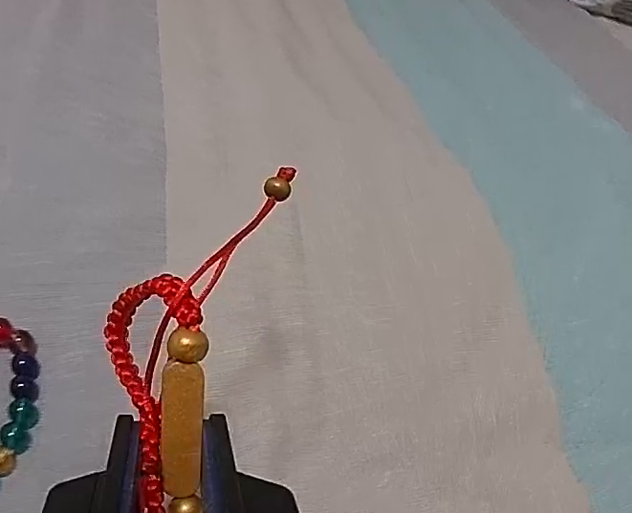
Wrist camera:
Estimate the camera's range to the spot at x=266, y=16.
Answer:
around 38.9cm
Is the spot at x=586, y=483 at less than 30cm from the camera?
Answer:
yep
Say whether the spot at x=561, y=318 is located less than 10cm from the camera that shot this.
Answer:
nope
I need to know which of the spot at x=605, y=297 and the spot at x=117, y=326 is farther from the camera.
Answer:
the spot at x=605, y=297
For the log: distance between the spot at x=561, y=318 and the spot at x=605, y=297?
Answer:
around 3.3cm
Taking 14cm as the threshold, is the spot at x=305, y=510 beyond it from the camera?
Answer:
yep
